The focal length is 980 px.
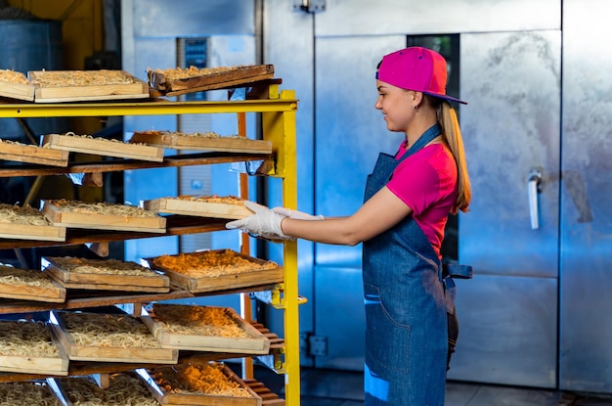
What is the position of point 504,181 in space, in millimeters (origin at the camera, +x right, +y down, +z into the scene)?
(1130, -122, 5590)

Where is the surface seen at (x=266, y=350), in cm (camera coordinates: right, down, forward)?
(-15, 57, 382)

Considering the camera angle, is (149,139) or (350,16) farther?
(350,16)

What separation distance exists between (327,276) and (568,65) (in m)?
1.85

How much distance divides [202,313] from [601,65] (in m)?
2.69

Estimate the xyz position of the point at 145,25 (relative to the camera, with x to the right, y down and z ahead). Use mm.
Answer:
(-984, -1083, 6023)

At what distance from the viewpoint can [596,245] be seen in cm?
549

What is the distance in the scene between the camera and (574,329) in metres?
5.55

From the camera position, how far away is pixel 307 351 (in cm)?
603

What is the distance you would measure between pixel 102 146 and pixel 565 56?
294 cm

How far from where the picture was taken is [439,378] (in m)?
3.54

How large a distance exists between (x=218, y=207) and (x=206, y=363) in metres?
0.90

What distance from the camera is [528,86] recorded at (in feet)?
18.0

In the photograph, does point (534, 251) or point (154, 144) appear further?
point (534, 251)

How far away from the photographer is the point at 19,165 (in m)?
3.59

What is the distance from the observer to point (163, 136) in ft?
11.9

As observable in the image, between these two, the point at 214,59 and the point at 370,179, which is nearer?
the point at 370,179

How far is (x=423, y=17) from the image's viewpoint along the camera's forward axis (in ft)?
18.4

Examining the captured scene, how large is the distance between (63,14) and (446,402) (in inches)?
131

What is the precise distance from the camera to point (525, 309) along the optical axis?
18.4 ft

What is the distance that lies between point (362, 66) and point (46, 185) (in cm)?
219
